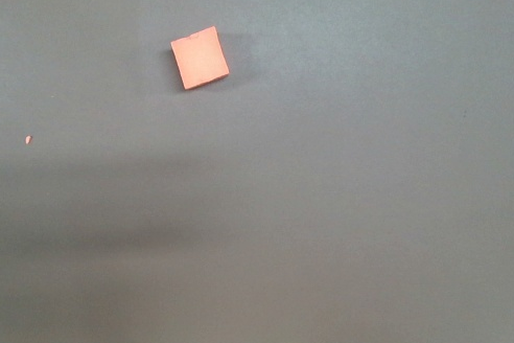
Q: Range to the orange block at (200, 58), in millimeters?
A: 531 mm
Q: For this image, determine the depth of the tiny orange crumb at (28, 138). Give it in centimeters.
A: 60.6 cm
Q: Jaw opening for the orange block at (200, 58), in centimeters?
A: 6.2 cm
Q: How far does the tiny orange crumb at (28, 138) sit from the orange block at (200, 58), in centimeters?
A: 28.7 cm
